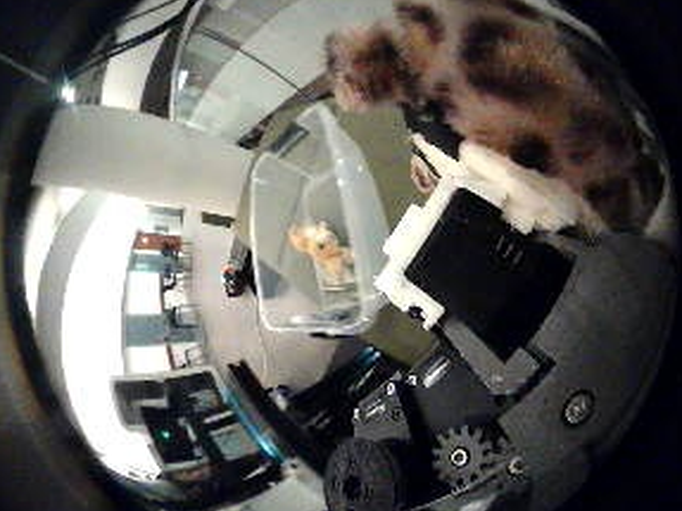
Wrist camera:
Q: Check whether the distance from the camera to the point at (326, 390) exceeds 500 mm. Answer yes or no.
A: No
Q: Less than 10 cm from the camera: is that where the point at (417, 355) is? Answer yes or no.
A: No
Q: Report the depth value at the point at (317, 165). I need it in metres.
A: 0.502 m
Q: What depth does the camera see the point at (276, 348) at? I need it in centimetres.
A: 144.5 cm
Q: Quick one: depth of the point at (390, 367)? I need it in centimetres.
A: 48.4 cm
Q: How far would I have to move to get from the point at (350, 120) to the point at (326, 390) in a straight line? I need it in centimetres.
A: 74.3 cm
